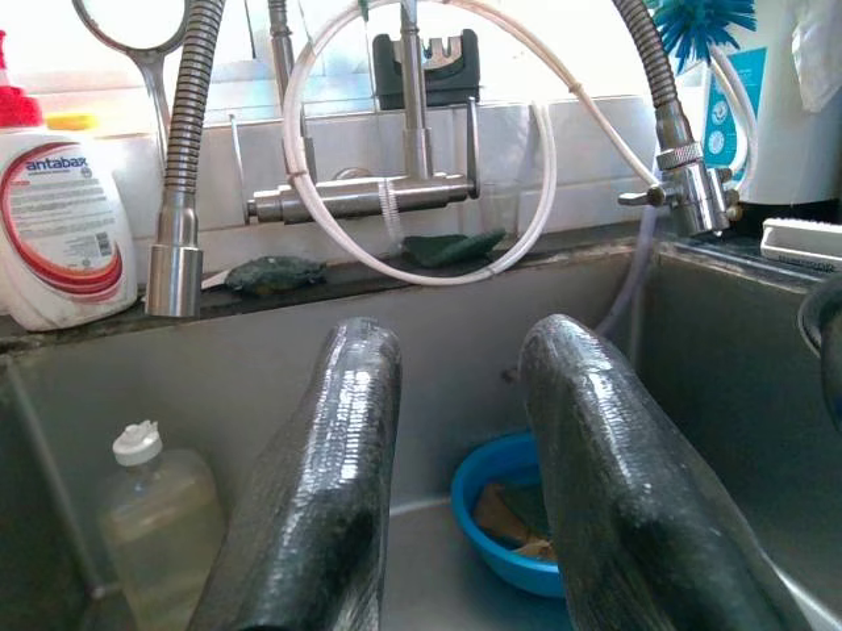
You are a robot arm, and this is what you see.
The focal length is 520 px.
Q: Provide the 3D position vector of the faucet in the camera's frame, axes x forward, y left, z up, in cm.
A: 29.5, -15.6, 6.5
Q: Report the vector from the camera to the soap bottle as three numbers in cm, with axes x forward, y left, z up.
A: 34.5, 17.6, -14.4
